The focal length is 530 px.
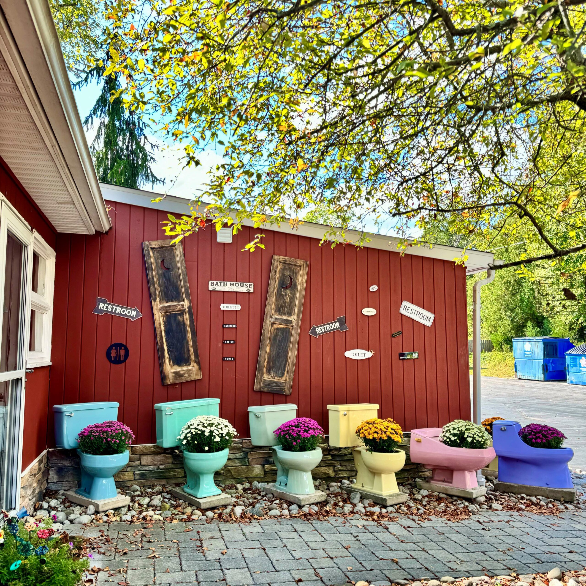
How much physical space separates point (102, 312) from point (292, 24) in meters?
3.21

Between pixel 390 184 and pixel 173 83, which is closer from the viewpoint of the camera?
pixel 173 83

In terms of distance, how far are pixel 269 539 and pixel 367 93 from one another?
325 cm

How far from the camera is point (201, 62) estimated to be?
3574mm

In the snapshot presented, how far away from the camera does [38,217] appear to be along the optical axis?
4371 millimetres

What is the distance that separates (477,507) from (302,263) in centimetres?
310

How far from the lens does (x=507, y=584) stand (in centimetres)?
318

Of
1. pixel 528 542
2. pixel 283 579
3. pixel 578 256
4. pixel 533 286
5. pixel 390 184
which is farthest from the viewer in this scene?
pixel 533 286

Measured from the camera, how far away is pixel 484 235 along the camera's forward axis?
655cm

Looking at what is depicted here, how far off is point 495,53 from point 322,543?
3582mm

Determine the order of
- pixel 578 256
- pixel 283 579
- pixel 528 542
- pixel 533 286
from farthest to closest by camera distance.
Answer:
pixel 533 286
pixel 578 256
pixel 528 542
pixel 283 579

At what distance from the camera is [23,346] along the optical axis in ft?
12.9

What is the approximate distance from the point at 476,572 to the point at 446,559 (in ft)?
0.87

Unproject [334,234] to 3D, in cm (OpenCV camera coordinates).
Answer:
(45, -63, 567)

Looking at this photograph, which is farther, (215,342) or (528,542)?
(215,342)

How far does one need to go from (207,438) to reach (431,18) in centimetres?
377

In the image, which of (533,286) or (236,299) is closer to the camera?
(236,299)

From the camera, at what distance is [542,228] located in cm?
579

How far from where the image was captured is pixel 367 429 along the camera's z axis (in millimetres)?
5309

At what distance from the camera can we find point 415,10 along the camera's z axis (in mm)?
3514

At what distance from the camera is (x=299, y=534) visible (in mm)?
4062

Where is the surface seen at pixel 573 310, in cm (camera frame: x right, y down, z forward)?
(1113, 69, 2084)

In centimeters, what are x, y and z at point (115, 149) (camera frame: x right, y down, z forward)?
(-418, -337, 1238)
